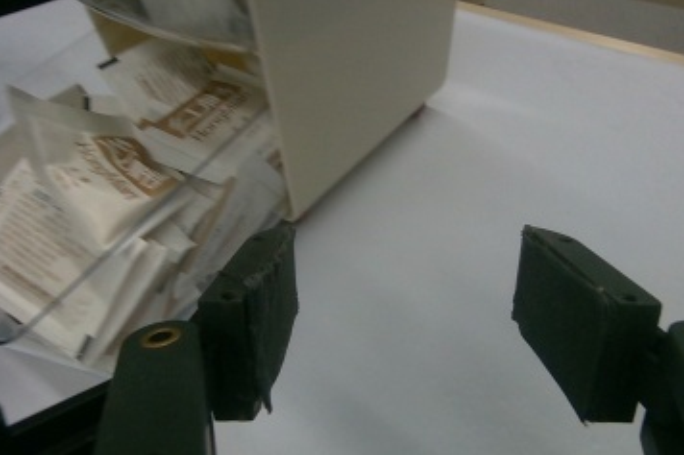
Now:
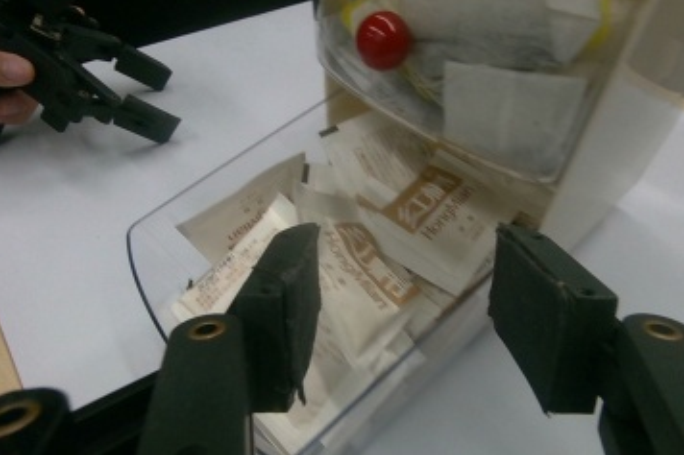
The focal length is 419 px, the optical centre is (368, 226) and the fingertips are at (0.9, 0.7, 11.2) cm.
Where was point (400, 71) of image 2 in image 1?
out of view
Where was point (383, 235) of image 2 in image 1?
[153, 144]
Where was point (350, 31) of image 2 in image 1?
out of view
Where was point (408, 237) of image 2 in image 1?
[178, 142]
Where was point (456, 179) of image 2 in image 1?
[234, 88]
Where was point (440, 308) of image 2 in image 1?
[208, 198]
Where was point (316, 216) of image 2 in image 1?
[66, 130]
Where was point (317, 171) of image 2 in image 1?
[100, 102]
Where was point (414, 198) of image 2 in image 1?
[187, 108]
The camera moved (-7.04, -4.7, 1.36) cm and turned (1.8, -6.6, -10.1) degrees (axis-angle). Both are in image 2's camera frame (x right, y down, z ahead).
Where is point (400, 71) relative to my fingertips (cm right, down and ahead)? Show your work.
Same point in image 1: out of view, so can't triangulate
Depth ≈ 14.0 cm
Right of the camera = (x - centre x) · depth / focal length = (400 - 368) · 14.0 / 419 = 1.1 cm
Down from the camera = (y - centre y) · depth / focal length = (71 - 226) · 14.0 / 419 = -5.2 cm
From the fingertips = (right, down, depth) - fingertips = (1.1, -5.2, 14.0) - (0.9, 0.7, 11.2) = (0.2, -5.9, 2.8) cm
If I closed now, would that point be between the fingertips? no
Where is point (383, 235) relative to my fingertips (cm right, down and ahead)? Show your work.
Same point in image 1: (153, 144)
Lens distortion: small
Without the rotation = (153, 144) rotated by (-1.8, 6.6, 10.1) degrees = (227, 131)
Parallax in x = 227 - 383 = -156 px
Pixels from centre = 227 - 368 = -141 px
Depth = (focal length · move right - pixels from centre · move ahead) / parallax = (419 · (-7.04) - (-141) · 1.36) / (-156) = (-2949.76 - (-191.76)) / (-156) = -2758 / (-156) = 17.7 cm
Right of the camera = (x - centre x) · depth / focal length = (383 - 368) · 17.7 / 419 = 0.6 cm
Down from the camera = (y - centre y) · depth / focal length = (235 - 226) · 17.7 / 419 = 0.4 cm
From the fingertips = (right, down, depth) - fingertips = (0.6, 0.4, 17.7) - (0.9, 0.7, 11.2) = (-0.3, -0.3, 6.5) cm
If I closed now, would that point be between the fingertips? no
